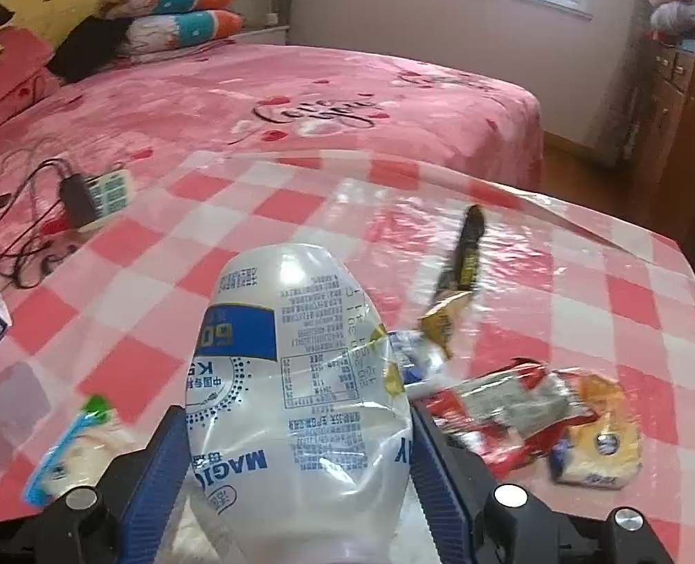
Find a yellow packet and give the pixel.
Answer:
[600, 437]

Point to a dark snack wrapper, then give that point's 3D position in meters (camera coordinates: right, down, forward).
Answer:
(465,257), at (0.090, -0.019, 0.318)

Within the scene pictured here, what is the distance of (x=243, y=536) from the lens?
86 millimetres

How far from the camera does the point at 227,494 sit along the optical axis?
89 millimetres

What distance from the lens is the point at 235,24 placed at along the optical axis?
193.0 cm

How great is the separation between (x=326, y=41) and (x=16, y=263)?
270.7cm

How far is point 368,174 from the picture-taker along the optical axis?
1.495 ft

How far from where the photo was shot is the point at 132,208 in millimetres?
388

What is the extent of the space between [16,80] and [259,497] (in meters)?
1.823

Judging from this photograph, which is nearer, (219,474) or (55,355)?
(219,474)

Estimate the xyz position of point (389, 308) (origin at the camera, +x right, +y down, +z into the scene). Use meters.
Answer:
(0.030, 0.019, 0.301)

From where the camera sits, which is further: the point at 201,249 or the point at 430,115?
the point at 430,115

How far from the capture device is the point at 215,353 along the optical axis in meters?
0.108

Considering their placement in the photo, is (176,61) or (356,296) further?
(176,61)

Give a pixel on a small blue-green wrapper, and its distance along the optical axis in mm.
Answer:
(70, 451), 165 mm

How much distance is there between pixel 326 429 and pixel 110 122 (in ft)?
3.782

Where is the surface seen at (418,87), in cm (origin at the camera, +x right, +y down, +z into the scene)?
(22.1, -58.0, 117.3)

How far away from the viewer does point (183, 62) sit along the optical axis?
1.574 metres

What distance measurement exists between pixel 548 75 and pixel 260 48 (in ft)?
5.186

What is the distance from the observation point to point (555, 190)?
1774mm
